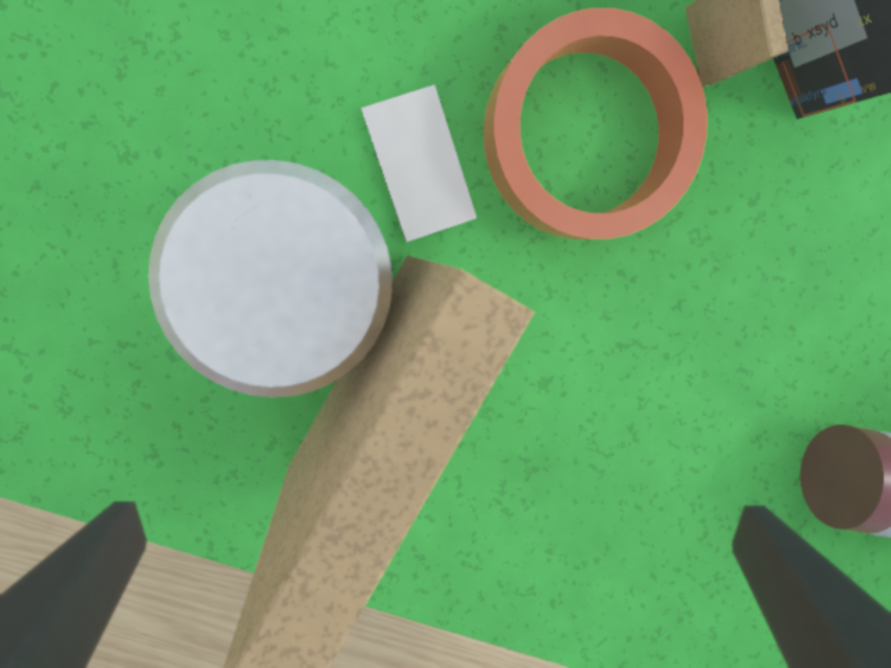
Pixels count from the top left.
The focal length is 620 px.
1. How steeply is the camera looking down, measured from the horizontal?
79°
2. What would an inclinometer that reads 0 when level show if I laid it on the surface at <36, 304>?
0°
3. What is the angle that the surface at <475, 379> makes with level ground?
0°
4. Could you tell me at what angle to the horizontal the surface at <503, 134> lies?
1°
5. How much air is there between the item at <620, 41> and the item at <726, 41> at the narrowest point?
14 mm
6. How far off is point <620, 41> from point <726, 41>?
47 mm
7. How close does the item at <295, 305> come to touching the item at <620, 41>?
63 mm
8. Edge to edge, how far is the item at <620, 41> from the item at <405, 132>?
13 mm
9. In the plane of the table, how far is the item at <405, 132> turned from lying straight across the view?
71°
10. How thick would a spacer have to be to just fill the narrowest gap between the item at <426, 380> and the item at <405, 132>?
6 mm
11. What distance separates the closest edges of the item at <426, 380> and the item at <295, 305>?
4 mm
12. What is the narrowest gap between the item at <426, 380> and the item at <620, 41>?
46 mm
